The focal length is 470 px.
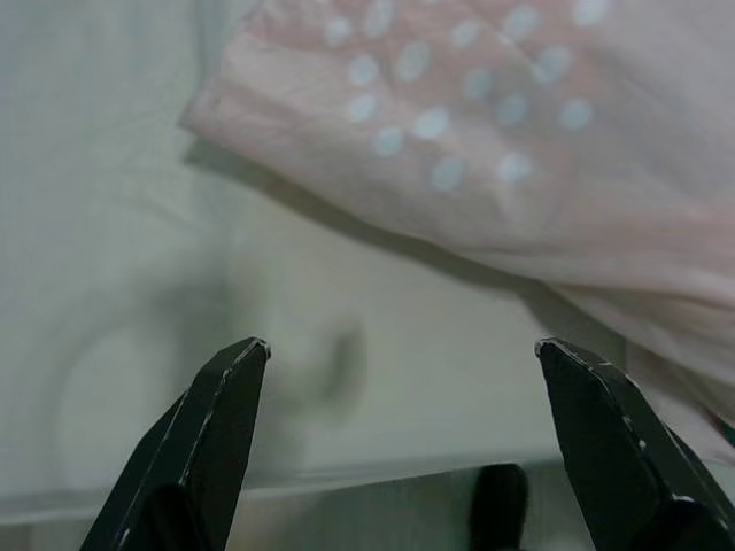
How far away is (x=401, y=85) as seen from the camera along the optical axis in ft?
0.656

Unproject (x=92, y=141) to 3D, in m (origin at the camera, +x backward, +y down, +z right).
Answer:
(-0.304, -0.087, -0.184)

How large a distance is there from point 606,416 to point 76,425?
0.280m

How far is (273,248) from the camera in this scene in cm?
27.8

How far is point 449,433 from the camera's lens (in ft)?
0.830

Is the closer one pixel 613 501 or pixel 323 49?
pixel 613 501

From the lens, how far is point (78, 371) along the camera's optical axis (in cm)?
26.7

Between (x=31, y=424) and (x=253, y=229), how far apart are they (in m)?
0.165

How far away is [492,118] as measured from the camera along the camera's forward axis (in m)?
0.188

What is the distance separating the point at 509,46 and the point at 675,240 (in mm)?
95

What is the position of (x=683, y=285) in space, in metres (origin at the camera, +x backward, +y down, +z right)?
(-0.169, 0.004, 0.113)

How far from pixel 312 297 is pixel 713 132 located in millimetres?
197

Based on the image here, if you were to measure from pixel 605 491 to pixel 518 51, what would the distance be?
160 mm

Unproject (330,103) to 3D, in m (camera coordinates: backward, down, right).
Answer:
(-0.209, -0.077, -0.019)

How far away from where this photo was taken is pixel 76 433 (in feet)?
0.847

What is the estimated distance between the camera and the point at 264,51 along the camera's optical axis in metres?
0.218

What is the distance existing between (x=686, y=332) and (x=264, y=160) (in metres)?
0.198

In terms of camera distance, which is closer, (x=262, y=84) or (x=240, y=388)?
(x=240, y=388)

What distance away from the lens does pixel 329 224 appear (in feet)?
0.911

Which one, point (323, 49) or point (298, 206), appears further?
point (298, 206)

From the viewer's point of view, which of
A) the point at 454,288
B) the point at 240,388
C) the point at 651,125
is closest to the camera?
the point at 240,388

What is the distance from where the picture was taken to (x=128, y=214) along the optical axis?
28.9 centimetres

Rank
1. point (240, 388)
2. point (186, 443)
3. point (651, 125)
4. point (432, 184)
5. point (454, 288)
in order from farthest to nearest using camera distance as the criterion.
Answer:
point (454, 288) > point (432, 184) > point (651, 125) > point (240, 388) > point (186, 443)
